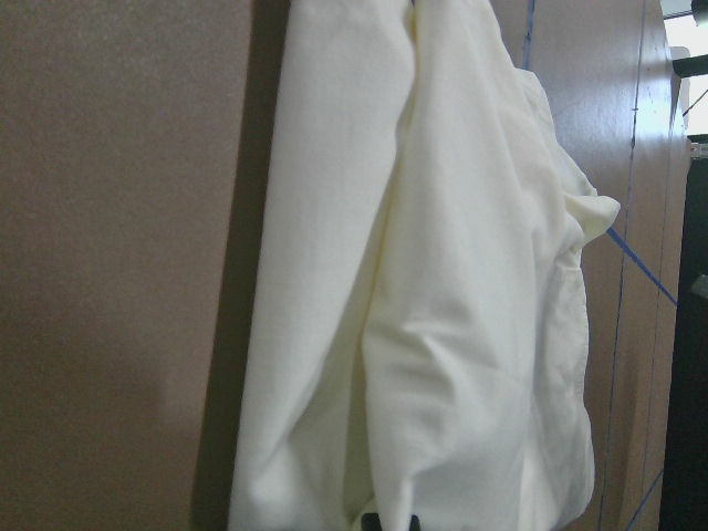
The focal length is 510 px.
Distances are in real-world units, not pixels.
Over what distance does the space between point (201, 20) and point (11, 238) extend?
0.067 meters

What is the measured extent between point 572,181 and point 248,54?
256 mm

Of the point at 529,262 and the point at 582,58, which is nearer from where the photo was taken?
the point at 529,262

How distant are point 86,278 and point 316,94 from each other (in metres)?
0.073

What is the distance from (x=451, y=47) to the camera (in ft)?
0.536

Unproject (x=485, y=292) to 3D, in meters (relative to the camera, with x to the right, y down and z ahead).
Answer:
(0.042, 0.008, 0.166)

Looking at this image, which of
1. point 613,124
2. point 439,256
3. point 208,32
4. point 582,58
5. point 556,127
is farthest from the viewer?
point 613,124

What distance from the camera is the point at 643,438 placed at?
0.886m

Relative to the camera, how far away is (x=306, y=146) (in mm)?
136

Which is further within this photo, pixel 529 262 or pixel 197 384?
pixel 529 262

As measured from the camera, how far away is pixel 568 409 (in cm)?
32.3

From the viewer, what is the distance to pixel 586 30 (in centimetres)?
43.2

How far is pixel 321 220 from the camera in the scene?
0.137 meters

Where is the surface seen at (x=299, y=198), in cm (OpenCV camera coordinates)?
(-1.5, -1.8, 13.5)

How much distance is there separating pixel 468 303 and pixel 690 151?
1.455 m

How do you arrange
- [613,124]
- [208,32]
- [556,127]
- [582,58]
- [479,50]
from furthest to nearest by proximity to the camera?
1. [613,124]
2. [582,58]
3. [556,127]
4. [479,50]
5. [208,32]

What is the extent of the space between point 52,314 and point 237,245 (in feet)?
0.158

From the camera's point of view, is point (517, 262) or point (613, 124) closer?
point (517, 262)

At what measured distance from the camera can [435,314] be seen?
0.152 m

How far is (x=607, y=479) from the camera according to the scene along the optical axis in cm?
62.7

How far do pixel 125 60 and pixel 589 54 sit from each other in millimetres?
441

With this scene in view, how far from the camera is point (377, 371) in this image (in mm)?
150

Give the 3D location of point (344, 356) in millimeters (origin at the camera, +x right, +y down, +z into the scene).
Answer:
(-3, 26, 153)
